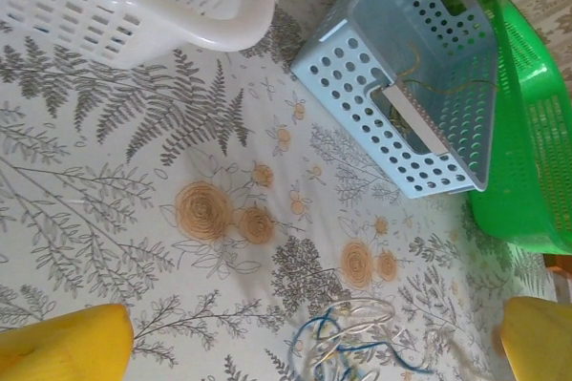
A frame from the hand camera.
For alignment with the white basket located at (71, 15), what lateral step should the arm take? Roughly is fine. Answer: Probably 11 centimeters left.
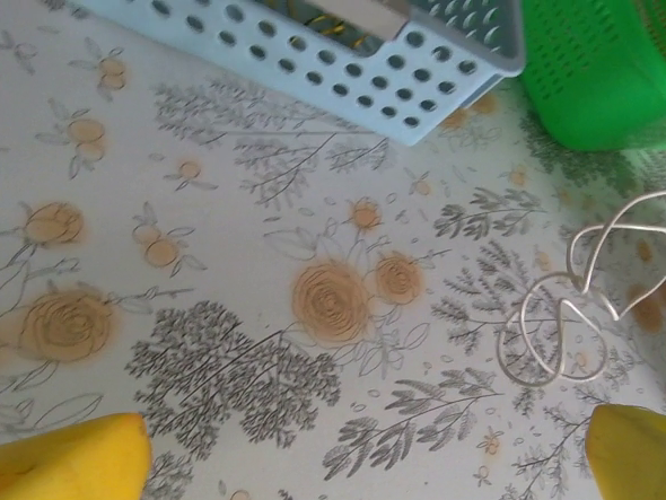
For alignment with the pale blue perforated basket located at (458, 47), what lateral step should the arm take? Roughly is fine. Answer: Probably 4 centimeters right.
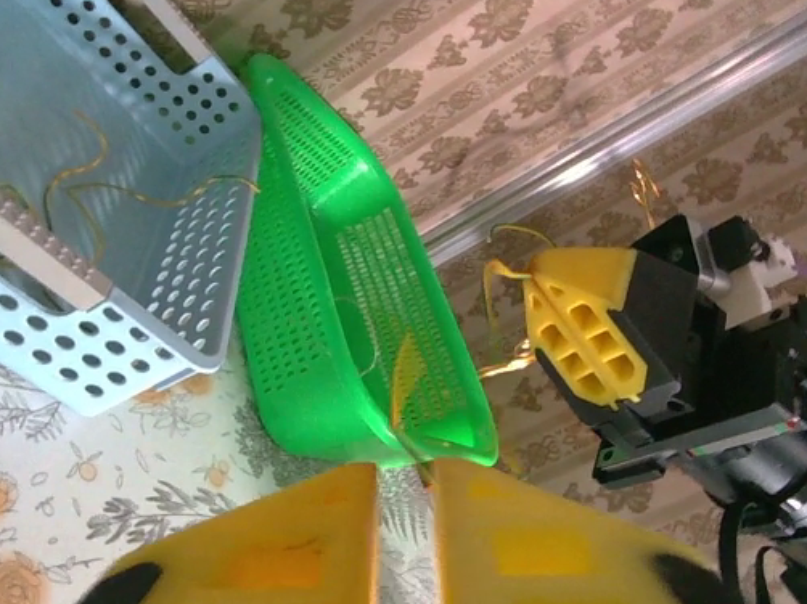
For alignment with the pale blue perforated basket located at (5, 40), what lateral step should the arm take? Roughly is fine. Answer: Probably 25 centimeters left.
